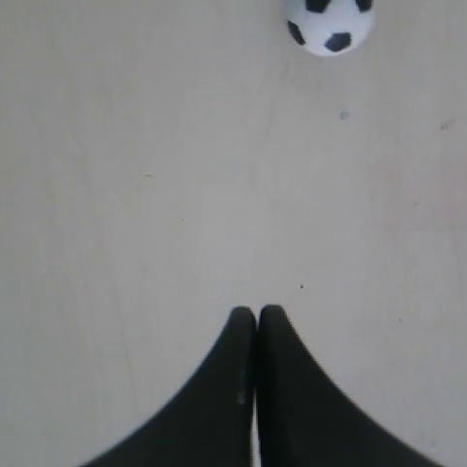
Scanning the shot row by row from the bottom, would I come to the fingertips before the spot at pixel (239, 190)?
Yes.

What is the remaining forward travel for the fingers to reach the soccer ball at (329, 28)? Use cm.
That'd be 9 centimetres.

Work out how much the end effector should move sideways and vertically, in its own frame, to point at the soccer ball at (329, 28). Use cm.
Shift 3 centimetres right and 7 centimetres up.

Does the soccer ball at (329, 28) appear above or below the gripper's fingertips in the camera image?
The soccer ball at (329, 28) appears above the gripper's fingertips in the camera image.

